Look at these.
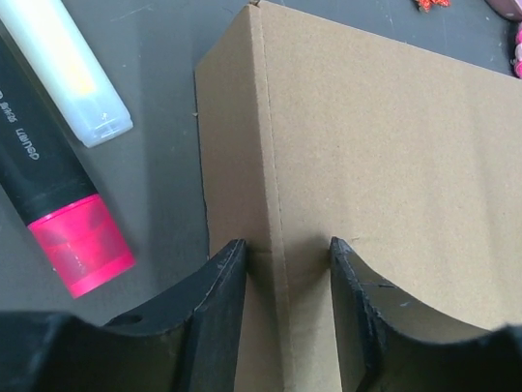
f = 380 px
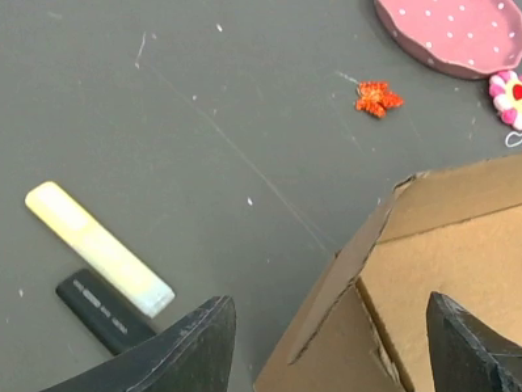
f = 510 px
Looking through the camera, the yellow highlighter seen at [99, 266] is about 13.6 inches away.
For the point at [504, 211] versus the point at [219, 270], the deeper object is the point at [219, 270].
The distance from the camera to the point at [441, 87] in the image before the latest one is 7.8 inches.
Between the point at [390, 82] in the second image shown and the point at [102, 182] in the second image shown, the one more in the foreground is the point at [102, 182] in the second image shown.
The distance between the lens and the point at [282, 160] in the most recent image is 17.1 inches.
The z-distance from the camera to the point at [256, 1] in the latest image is 20.9 inches.
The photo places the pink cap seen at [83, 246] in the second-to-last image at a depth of 5.7 inches.
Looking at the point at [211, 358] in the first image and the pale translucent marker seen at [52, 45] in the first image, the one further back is the pale translucent marker seen at [52, 45] in the first image.
